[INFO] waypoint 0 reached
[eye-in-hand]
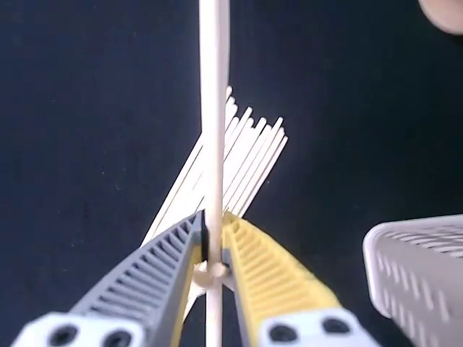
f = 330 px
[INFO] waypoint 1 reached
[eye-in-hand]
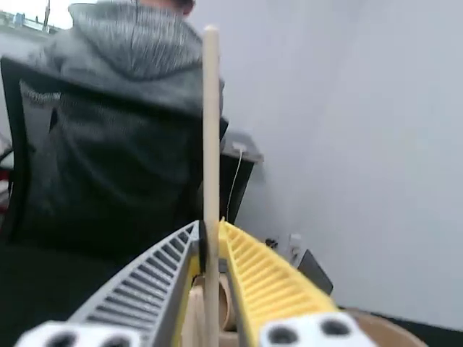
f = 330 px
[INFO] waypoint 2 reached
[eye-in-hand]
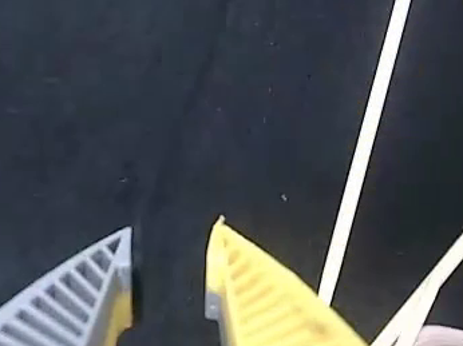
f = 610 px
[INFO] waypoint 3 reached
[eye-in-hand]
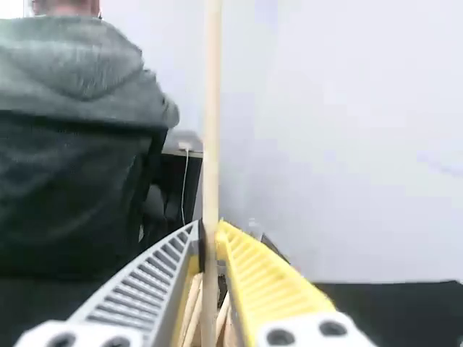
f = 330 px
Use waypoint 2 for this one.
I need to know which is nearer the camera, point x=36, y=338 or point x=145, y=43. point x=36, y=338
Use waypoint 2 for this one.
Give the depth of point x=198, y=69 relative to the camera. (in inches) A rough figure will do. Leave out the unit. 9
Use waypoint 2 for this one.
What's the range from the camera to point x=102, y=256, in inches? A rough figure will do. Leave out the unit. 5
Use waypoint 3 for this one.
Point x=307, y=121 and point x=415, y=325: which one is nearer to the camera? point x=415, y=325
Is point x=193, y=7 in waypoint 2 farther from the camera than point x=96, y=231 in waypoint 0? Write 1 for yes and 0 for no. 0
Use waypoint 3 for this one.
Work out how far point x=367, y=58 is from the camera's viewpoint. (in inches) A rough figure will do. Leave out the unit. 39
